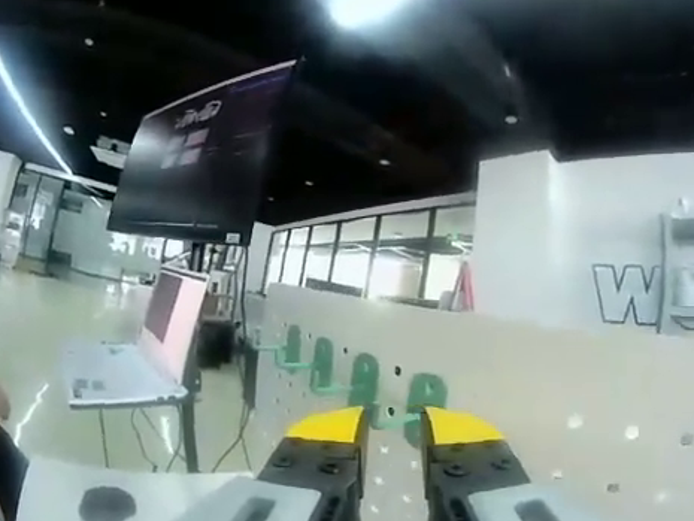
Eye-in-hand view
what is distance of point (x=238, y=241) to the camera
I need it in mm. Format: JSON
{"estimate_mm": 455}

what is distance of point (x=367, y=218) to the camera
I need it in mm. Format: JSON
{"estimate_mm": 4793}

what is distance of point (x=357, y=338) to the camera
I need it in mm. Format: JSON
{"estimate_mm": 206}

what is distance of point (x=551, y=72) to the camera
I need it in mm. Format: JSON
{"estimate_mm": 1555}

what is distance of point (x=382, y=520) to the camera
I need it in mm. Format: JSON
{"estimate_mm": 154}

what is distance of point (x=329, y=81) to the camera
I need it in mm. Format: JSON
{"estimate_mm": 2295}

